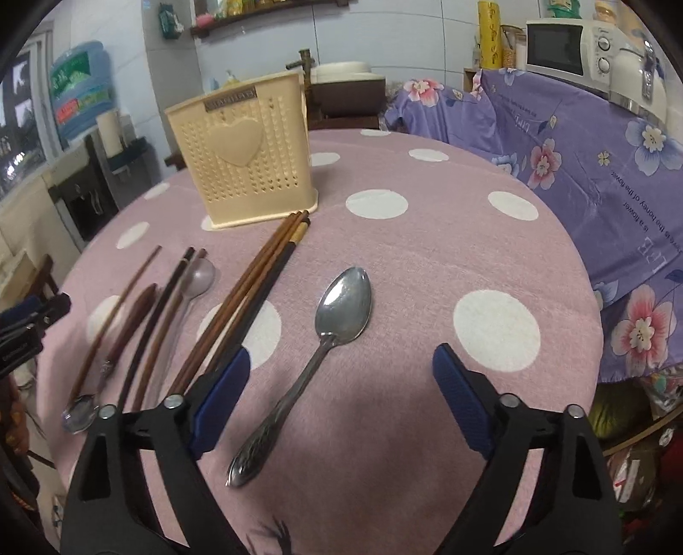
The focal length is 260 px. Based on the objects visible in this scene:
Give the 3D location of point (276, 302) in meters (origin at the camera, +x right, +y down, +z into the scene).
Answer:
(-0.049, 0.020, 0.194)

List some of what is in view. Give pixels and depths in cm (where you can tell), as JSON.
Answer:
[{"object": "purple floral cloth", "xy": [598, 150]}, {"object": "large steel spoon", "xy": [337, 325], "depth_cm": 16.4}, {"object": "cream perforated utensil holder", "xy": [246, 162], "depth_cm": 23.4}, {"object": "microwave", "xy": [568, 43]}]

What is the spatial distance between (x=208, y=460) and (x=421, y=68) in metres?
1.406

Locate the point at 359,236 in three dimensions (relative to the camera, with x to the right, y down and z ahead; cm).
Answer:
(1.7, -3.6, 24.4)

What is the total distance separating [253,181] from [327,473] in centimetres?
26.0

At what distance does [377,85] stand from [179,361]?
816mm

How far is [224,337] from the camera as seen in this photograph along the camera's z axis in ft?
0.558

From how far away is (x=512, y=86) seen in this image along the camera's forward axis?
0.576m

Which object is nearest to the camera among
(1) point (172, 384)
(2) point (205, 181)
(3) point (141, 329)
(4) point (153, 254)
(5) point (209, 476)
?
(5) point (209, 476)

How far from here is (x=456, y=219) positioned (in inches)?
9.95

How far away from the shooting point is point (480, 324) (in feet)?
0.525

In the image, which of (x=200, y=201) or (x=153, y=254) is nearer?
(x=153, y=254)

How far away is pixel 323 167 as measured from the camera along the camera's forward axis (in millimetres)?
383

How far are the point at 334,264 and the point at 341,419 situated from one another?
0.127m

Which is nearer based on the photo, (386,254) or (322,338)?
(322,338)

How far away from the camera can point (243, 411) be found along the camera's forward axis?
0.133 meters

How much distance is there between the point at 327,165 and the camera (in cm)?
39.1

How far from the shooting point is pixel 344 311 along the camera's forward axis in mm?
163
